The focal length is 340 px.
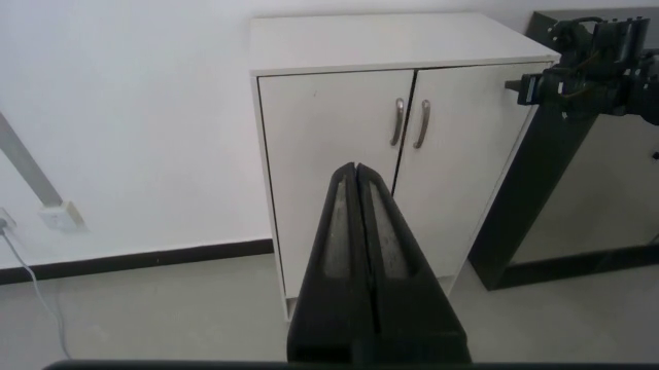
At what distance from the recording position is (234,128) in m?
0.964

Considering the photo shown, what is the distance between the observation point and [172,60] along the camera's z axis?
81.9 cm

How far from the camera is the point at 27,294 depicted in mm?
1179

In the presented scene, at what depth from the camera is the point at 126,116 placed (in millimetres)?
889

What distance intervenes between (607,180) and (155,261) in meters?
1.479

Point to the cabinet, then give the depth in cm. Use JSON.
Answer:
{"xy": [341, 154], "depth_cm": 68.4}

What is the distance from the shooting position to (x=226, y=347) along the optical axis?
1.073 m

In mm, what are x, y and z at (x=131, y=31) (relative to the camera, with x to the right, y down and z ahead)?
(-451, -363, 764)

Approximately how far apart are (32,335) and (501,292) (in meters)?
1.616

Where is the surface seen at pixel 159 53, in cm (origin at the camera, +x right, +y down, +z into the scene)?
(-40.8, -32.7, 80.5)

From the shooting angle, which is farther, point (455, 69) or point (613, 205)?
point (613, 205)

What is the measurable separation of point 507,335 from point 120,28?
143.9 centimetres

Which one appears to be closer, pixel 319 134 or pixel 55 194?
pixel 319 134

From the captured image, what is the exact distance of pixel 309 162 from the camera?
26.74 inches

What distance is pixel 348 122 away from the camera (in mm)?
638

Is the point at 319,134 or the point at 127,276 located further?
the point at 127,276

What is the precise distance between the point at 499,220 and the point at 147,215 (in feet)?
3.860

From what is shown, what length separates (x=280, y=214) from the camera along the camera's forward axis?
752 mm
